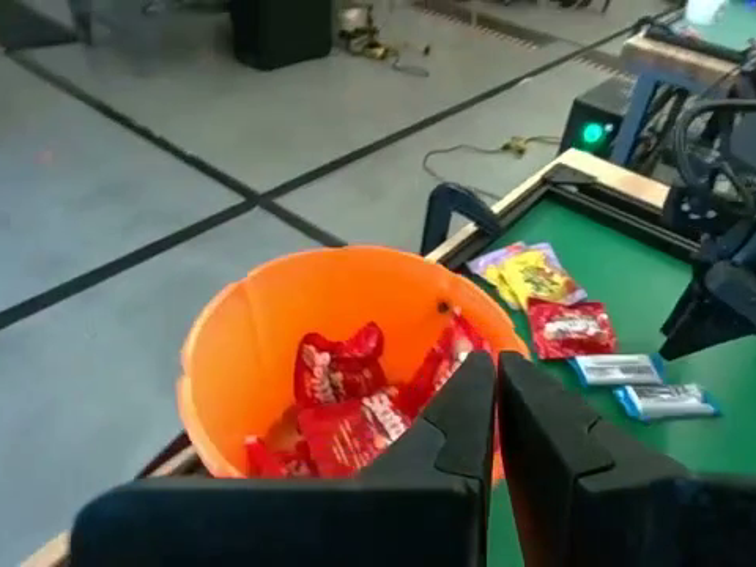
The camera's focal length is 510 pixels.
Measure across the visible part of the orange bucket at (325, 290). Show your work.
True size ~ 16.8 cm
Edge pixels: (179, 402), (467, 279)
Size in pixels = sqrt((467 - 179)**2 + (402 - 279)**2) = 313 px
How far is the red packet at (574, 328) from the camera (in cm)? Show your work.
True size ~ 7.9 cm
Edge pixels: (531, 328), (611, 328)
Size in pixels = 611 - 531 = 80 px
Distance = focal length * true size / size in pixels = 510 * 7.9 / 80 = 50.4 cm
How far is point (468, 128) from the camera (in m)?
2.941
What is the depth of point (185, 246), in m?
1.809
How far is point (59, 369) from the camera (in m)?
1.355
